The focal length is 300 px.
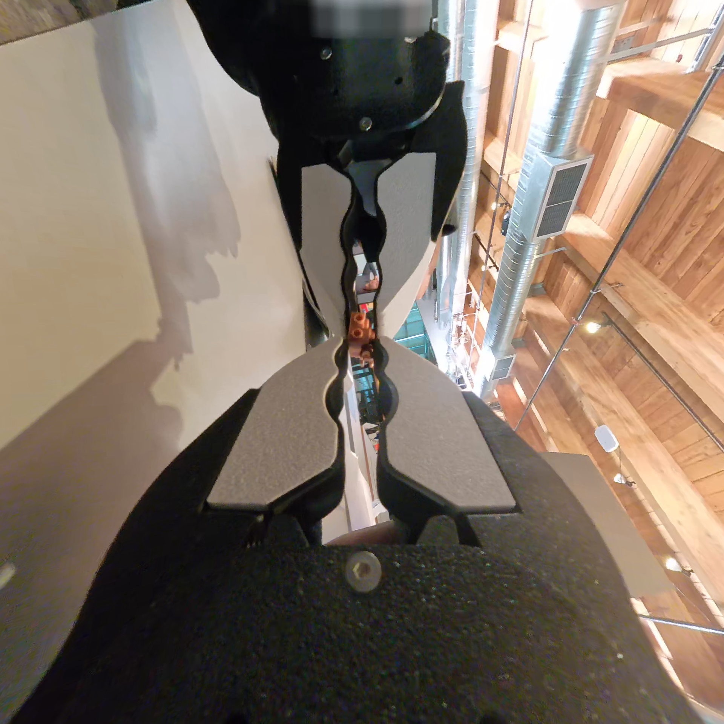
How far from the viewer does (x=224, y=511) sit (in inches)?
2.44

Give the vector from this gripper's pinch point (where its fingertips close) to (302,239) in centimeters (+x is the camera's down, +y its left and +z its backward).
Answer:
(-5.1, 2.9, -0.7)

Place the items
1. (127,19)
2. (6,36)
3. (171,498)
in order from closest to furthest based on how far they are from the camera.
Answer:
1. (171,498)
2. (6,36)
3. (127,19)

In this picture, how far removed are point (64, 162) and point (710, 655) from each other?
5.414 meters

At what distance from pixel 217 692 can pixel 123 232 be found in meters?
0.165

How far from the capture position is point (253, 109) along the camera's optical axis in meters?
0.433

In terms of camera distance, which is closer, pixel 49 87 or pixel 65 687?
pixel 65 687

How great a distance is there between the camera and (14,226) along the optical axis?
93 mm

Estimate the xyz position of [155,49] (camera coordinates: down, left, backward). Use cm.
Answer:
(-20.8, 13.7, -20.2)

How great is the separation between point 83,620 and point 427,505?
6.1 centimetres

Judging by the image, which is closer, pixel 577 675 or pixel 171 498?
pixel 577 675

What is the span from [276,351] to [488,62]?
207.63 inches

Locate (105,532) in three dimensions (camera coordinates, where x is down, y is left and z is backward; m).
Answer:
(0.055, 0.083, -0.098)

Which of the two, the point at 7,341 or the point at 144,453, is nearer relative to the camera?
the point at 7,341

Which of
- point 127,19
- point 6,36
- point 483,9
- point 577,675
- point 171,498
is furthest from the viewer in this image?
point 483,9

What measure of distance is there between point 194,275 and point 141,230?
39mm

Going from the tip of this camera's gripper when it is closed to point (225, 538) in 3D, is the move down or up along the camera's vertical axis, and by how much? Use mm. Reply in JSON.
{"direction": "down", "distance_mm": 43}

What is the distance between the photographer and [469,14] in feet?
11.594

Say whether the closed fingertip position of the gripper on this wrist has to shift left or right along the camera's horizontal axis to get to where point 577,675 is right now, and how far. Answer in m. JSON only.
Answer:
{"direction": "right", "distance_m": 0.029}

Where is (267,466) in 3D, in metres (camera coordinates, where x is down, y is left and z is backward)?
(0.024, 0.022, -0.071)

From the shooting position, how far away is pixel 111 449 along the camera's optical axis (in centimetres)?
10.7

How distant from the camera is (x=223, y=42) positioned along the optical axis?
0.192m

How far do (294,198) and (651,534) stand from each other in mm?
5105

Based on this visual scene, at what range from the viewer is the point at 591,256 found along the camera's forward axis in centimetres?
296.7

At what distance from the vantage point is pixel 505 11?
3756 mm

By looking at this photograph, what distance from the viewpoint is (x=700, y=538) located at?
8.484 ft

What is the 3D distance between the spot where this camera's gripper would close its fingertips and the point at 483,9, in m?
5.275
